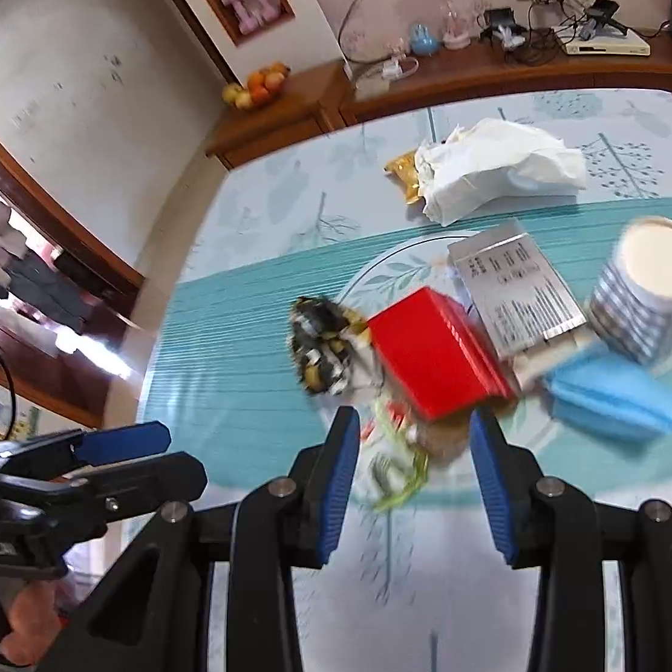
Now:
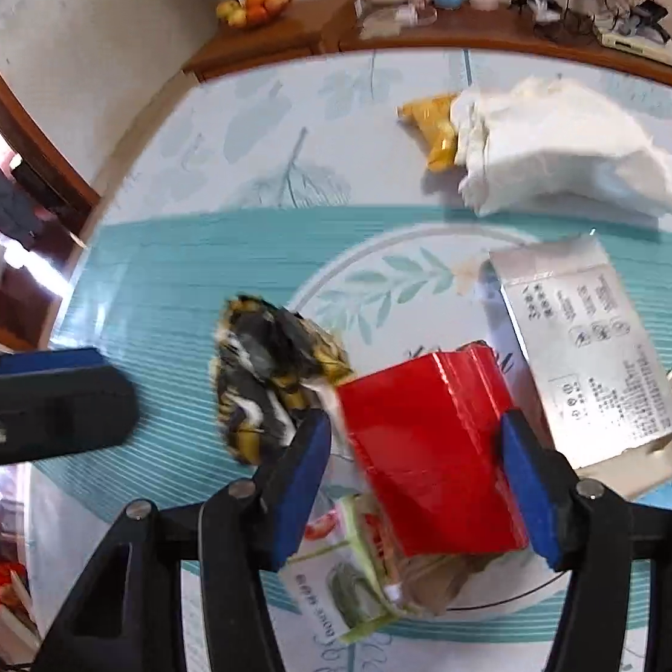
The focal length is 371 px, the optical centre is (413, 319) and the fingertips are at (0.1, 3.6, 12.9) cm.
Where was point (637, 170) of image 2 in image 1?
[535, 167]
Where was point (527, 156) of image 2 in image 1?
[457, 182]
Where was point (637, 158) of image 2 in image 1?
[532, 159]
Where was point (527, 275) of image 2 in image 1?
[471, 253]
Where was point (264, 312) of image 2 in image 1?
[316, 302]
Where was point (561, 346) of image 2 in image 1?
[493, 288]
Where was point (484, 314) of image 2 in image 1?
[453, 285]
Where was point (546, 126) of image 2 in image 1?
[469, 157]
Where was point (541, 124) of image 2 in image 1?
[466, 157]
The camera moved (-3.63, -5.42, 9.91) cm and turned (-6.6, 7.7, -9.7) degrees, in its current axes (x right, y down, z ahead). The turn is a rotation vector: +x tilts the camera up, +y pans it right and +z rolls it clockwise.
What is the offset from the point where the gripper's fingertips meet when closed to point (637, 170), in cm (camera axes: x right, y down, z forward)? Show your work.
Same point in image 1: (535, 167)
Lens distortion: too large to triangulate
Estimated depth ≈ 15.5 cm
Right of the camera ≈ 11.6 cm
Down from the camera ≈ -7.7 cm
From the fingertips = (right, down, depth) - fingertips = (11.6, -7.7, 15.5) - (0.1, 3.6, 12.9) = (11.5, -11.3, 2.6) cm
Between the fingers? no
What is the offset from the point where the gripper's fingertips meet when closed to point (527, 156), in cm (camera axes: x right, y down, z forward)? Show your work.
Same point in image 1: (457, 182)
Lens distortion: too large to triangulate
Estimated depth ≈ 16.1 cm
Right of the camera ≈ 5.5 cm
Down from the camera ≈ -7.9 cm
From the fingertips = (right, down, depth) - fingertips = (5.5, -7.9, 16.1) - (0.1, 3.6, 12.9) = (5.4, -11.5, 3.2) cm
Between the fingers? no
